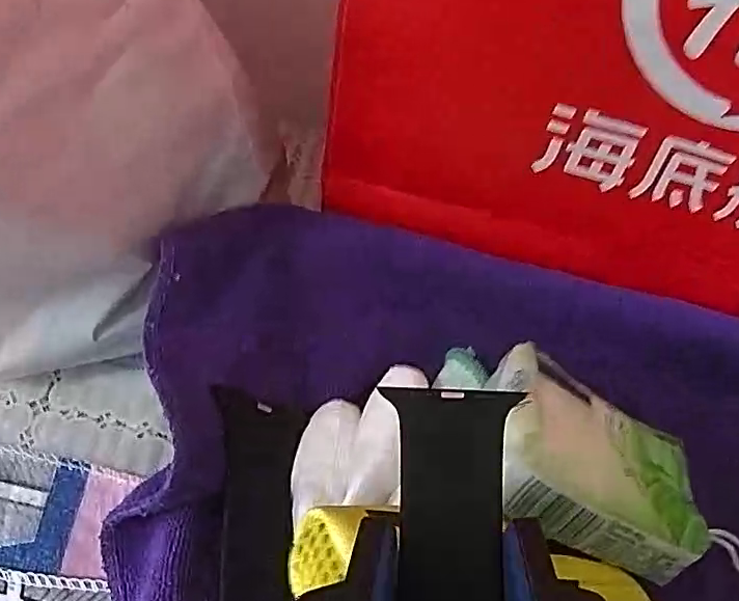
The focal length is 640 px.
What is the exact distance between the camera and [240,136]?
208 millimetres

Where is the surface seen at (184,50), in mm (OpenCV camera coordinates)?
(-54, -73, 170)

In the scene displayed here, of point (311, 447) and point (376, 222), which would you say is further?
point (376, 222)

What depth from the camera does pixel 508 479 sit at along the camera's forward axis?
0.156 m

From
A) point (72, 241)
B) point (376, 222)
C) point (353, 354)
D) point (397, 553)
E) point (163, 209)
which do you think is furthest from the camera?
point (376, 222)

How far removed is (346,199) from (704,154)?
12.2 cm

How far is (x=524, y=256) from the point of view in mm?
227

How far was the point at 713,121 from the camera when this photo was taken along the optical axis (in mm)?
169

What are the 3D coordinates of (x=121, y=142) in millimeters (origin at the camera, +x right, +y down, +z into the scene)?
(-67, -43, 159)

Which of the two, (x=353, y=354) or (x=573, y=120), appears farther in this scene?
(x=353, y=354)

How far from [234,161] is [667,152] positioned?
140 millimetres

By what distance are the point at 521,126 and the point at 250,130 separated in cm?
9.1

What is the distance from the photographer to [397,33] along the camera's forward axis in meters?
0.171

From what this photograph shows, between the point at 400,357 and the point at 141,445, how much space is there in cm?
9.3

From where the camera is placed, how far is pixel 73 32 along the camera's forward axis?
0.427 ft

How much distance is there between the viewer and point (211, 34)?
18.3 centimetres

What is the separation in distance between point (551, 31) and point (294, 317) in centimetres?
11.6

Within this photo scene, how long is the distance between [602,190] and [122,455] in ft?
0.596

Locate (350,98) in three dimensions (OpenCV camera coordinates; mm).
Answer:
(-7, -63, 192)

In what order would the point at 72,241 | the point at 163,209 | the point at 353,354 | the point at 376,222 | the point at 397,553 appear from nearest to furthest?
1. the point at 397,553
2. the point at 72,241
3. the point at 163,209
4. the point at 353,354
5. the point at 376,222

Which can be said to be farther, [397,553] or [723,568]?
[723,568]

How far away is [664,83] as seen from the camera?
16.3 cm

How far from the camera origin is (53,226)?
15.4 centimetres
